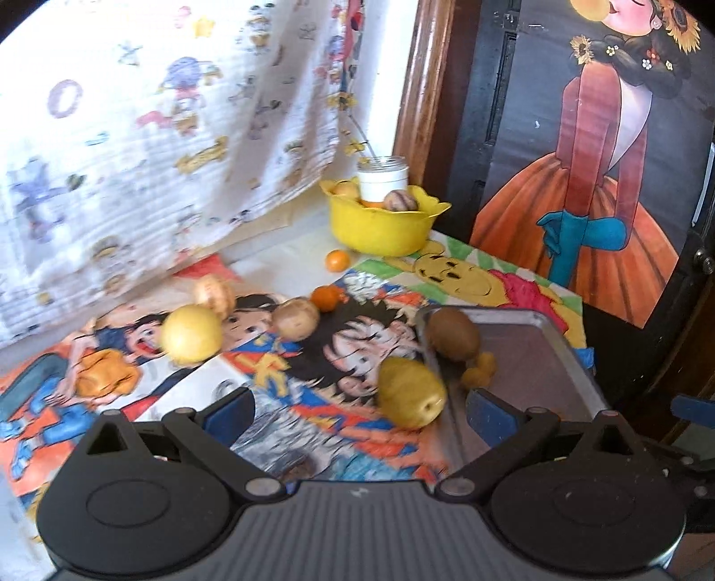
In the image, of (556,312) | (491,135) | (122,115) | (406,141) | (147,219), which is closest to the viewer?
(122,115)

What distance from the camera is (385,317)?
0.41 m

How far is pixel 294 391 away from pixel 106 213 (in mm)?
241

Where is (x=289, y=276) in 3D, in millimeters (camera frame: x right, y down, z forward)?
(-99, -47, 457)

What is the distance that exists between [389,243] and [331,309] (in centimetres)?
17.4

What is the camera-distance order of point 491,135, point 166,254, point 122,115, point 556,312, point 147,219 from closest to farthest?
point 122,115 → point 147,219 → point 166,254 → point 556,312 → point 491,135

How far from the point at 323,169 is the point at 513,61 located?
1.873ft

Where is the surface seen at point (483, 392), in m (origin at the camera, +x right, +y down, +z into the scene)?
(0.051, 0.034, 0.129)

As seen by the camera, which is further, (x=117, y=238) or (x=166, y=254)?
(x=166, y=254)

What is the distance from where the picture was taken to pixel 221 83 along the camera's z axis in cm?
26.1

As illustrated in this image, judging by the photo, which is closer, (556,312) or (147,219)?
(147,219)

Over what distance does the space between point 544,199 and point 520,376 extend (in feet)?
1.91

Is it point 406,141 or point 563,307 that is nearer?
point 563,307

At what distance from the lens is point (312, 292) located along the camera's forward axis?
39.1 cm

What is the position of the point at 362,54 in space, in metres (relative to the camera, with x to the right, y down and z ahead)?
(0.003, -0.488, 0.494)

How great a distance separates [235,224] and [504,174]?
658 mm

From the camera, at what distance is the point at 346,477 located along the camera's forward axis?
0.22 m

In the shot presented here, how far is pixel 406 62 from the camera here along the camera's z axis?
0.52 metres

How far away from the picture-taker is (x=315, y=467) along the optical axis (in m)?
0.22

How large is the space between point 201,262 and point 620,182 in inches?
35.81

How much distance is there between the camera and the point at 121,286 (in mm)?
277

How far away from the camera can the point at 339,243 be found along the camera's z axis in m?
0.56

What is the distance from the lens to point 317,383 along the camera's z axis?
297mm
